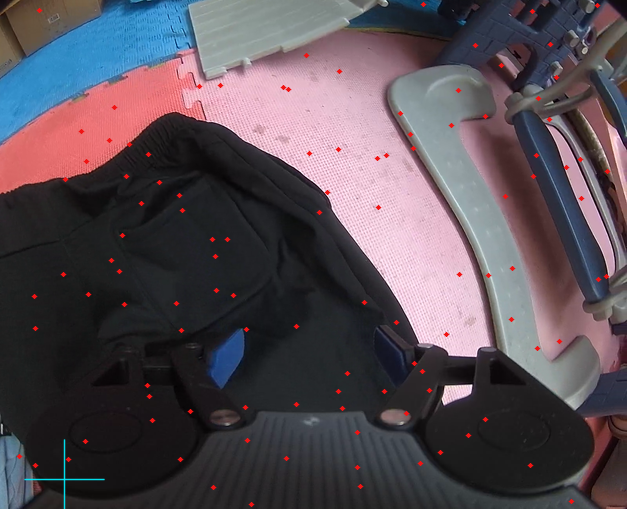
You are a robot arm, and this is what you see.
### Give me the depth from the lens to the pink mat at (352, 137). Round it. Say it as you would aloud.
Fifteen inches

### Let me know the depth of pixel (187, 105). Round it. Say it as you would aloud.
Thirteen inches

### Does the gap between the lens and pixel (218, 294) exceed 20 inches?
No

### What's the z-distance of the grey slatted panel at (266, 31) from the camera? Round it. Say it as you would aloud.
Fourteen inches

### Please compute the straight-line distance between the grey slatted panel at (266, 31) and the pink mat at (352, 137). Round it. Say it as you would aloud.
Nine inches

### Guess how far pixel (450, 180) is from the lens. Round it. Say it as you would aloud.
Fifteen inches

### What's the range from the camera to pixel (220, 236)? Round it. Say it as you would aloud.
Eleven inches

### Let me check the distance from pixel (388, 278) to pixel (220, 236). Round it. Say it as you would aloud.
Eight inches

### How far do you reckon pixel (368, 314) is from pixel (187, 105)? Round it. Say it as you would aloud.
Fourteen inches

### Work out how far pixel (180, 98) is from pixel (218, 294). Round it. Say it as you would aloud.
Eleven inches

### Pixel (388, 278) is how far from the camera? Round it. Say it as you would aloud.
Thirteen inches

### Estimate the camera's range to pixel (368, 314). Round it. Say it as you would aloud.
Twelve inches

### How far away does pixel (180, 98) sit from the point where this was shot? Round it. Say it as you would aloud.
Thirteen inches

